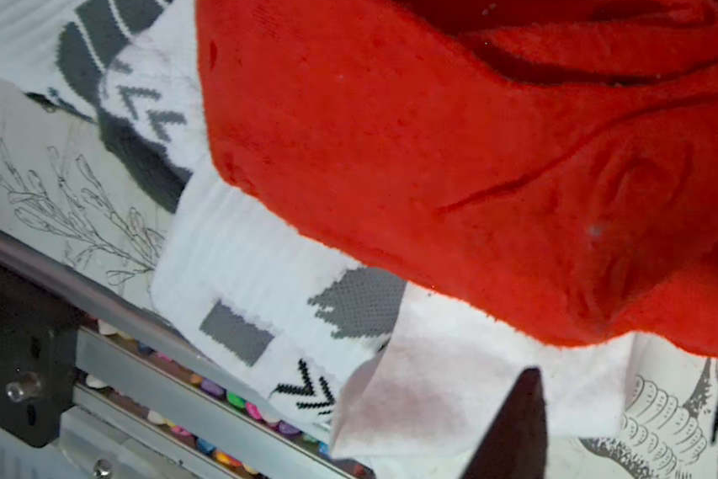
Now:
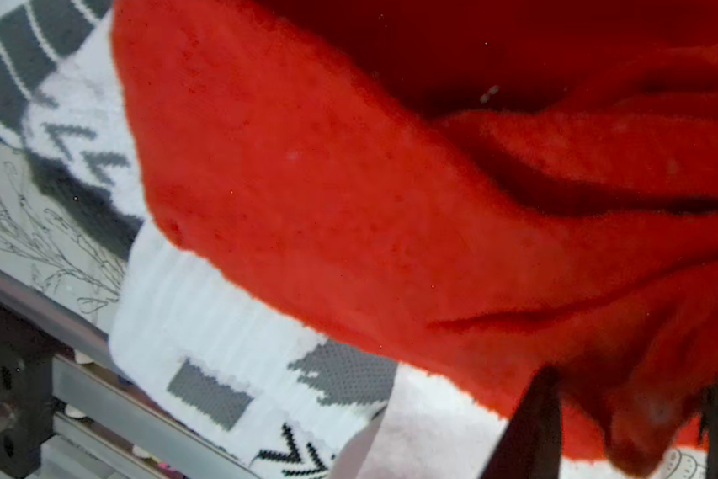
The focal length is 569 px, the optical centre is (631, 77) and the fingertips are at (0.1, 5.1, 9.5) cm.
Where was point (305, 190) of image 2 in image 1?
[347, 106]
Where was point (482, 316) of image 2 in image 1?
[477, 193]
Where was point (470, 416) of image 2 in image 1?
[464, 336]
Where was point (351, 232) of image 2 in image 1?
[383, 132]
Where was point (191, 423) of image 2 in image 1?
[216, 363]
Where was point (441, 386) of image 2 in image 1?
[439, 308]
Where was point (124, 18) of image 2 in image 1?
out of view
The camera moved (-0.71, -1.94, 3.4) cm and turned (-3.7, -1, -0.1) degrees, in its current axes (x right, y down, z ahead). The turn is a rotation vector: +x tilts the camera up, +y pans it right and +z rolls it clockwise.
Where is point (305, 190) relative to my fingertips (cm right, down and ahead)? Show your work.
Match in image 1: (347, 106)
Lens distortion: small
Corrected for the turn = (347, 106) rotated by (3.7, 1, 0.1) degrees = (360, 69)
Shift in y = 69 − 190 = -121 px
Pixels from centre = 69 − 77 = -8 px
Depth = (focal length × move down − pixels from centre × move ahead) / shift = (569 × (-1.94) − (-8) × 3.4) / (-121) = (-1103.86 − (-27.2)) / (-121) = -1076.66 / (-121) = 8.9 cm
Right of the camera ≈ -5.1 cm
Down from the camera ≈ 1.6 cm
From the fingertips = (right, down, depth) − fingertips = (-5.1, 1.6, 8.9) − (0.1, 5.1, 9.5) = (-5.2, -3.5, -0.6) cm
Would the fingertips close on that exact spot? no
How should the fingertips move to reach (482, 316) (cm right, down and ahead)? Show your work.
Match in image 1: (477, 193)
Lens distortion: small
Corrected for the turn = (477, 193) rotated by (3.7, 1, 0.1) degrees = (489, 154)
Shift in y = 154 − 316 = -162 px
Pixels from centre = 154 − 77 = 77 px
Depth = (focal length × move down − pixels from centre × move ahead) / shift = (569 × (-1.94) − 77 × 3.4) / (-162) = (-1103.86 − 261.8) / (-162) = -1365.66 / (-162) = 8.4 cm
Right of the camera ≈ -2.2 cm
Down from the camera ≈ 3.3 cm
From the fingertips = (right, down, depth) − fingertips = (-2.2, 3.3, 8.4) − (0.1, 5.1, 9.5) = (-2.3, -1.8, -1.1) cm
Would the fingertips close on that exact spot? no
